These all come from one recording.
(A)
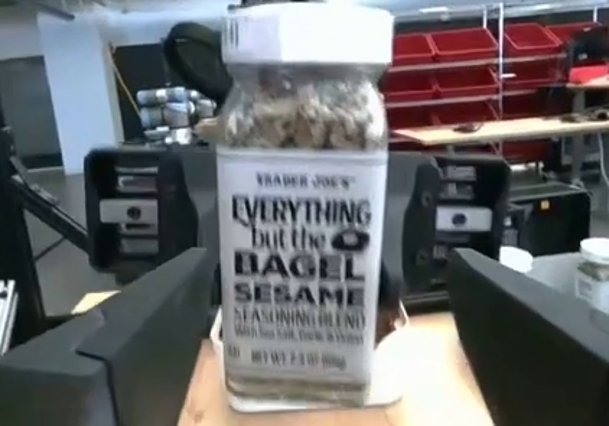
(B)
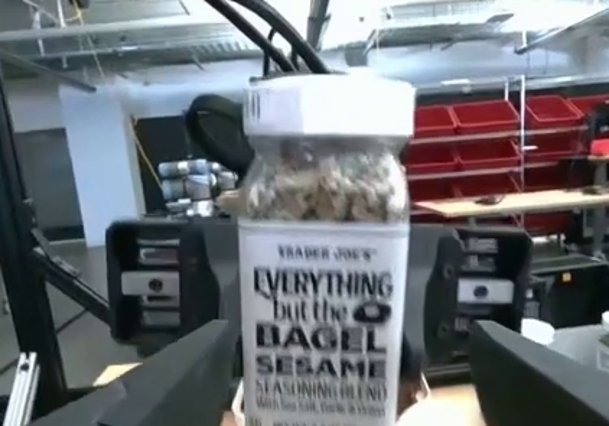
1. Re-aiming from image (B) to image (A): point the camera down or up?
Down.
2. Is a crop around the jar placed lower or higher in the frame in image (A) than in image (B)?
Higher.
